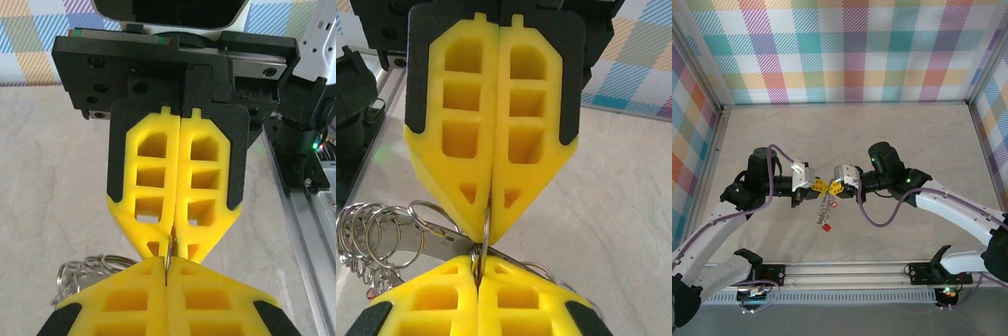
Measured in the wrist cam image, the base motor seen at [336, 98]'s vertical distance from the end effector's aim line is 0.7 cm up.
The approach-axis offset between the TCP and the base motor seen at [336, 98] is 24.7 cm.
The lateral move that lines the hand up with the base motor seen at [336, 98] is 15.8 cm to the left.
